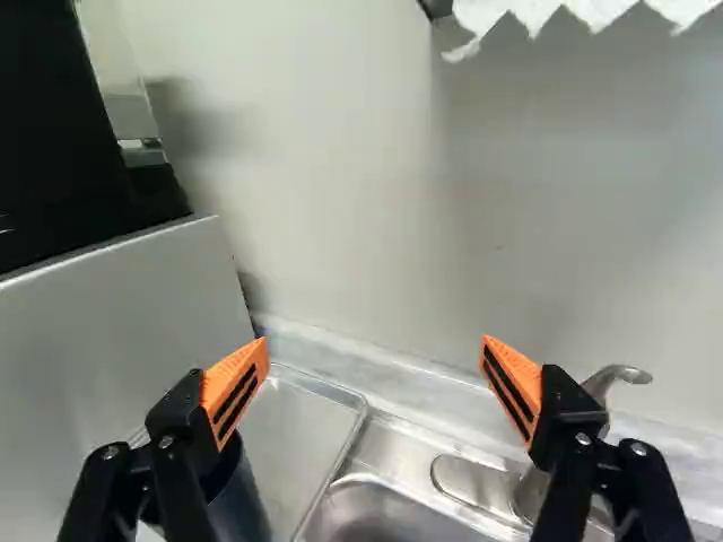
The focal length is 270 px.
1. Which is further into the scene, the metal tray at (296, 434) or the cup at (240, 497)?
metal tray
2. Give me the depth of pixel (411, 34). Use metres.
0.264
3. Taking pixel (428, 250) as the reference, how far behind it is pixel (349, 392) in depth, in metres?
0.111
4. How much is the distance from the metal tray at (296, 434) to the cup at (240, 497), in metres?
0.203
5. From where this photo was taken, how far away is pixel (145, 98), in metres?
0.325
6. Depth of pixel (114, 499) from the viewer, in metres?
0.088
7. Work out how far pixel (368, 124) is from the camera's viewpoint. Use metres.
0.318
